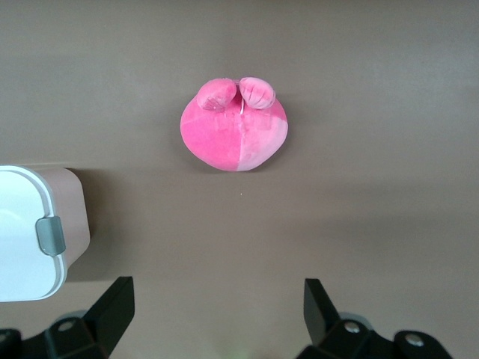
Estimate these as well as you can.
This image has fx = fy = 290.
Q: Because of the lid, which side of the frame is the risky lane, left or right?
A: left
Q: Would the toy have to shift right in the image to move horizontally toward the lid?
A: no
